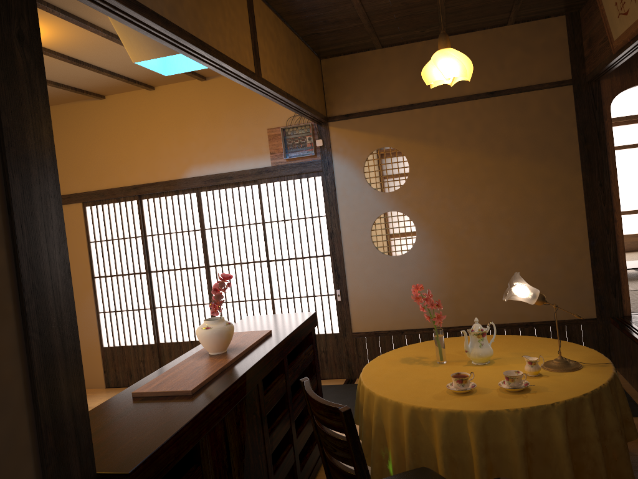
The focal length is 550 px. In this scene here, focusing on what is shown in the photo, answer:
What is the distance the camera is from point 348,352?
207 inches

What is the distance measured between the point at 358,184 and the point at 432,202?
700 mm

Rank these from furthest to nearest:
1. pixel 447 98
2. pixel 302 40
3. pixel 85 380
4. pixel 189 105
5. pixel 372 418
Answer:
pixel 85 380
pixel 189 105
pixel 447 98
pixel 302 40
pixel 372 418

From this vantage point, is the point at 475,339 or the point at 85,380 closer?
the point at 475,339

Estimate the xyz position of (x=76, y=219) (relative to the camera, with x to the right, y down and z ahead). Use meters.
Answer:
(-2.59, -0.04, 5.90)

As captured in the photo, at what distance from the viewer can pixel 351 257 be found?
5.22m

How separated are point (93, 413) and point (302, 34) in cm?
331

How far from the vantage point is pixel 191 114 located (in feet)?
18.1

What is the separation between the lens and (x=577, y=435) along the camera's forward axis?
241cm

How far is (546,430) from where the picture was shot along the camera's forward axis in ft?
7.80

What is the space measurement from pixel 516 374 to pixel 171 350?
13.3 ft

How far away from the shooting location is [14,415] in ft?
4.35

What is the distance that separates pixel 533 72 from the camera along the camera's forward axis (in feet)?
15.6

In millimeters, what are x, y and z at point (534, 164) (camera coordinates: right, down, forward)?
(1870, -513, 4799)

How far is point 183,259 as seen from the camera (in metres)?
7.94

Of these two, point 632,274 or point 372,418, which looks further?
point 632,274

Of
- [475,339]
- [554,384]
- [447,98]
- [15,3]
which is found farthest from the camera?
[447,98]

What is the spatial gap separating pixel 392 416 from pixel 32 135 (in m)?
1.99

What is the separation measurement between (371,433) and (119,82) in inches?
160

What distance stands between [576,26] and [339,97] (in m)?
2.10

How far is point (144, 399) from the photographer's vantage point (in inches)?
86.4

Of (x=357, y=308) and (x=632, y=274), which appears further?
(x=632, y=274)

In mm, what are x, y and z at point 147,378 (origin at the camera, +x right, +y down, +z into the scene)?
(-778, 701, 2503)
